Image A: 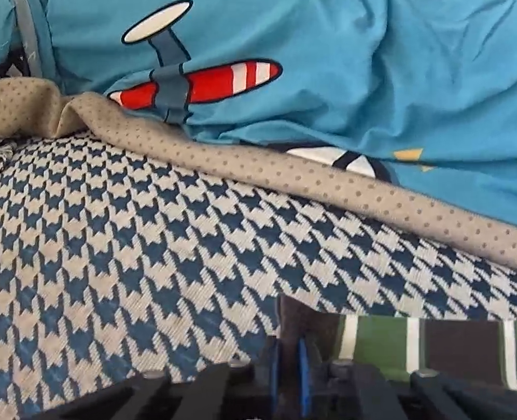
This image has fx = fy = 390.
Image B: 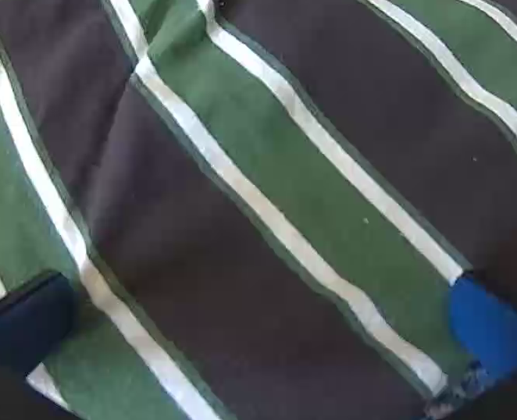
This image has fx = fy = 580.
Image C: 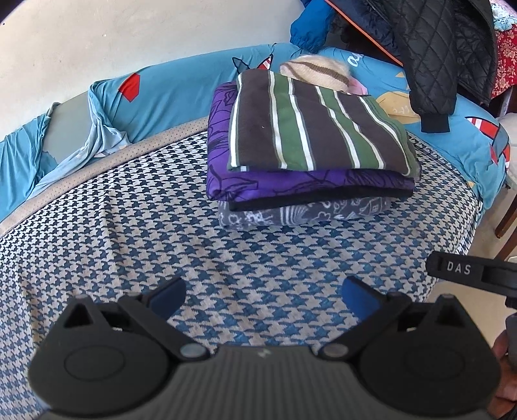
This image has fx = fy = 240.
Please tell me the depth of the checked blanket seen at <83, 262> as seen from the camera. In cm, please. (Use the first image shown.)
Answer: 20.4 centimeters
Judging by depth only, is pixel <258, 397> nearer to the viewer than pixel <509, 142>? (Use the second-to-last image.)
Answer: yes
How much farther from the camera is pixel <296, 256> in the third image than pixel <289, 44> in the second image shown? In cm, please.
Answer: 10.6 centimeters
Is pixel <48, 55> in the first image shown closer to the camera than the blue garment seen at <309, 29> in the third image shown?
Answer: yes
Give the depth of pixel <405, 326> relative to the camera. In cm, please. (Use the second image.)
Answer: 14.8 centimeters
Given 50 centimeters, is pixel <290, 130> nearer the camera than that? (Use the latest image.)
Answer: yes
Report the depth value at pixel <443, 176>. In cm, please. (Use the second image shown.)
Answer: 16.5 centimeters
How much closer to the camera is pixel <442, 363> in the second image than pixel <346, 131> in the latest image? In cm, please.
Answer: 11.2 centimeters
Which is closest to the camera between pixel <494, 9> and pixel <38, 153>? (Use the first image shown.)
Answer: pixel <494, 9>
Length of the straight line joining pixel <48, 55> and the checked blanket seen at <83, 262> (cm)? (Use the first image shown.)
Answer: 27.8 centimeters
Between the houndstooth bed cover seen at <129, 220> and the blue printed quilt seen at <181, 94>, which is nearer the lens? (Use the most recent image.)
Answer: the houndstooth bed cover
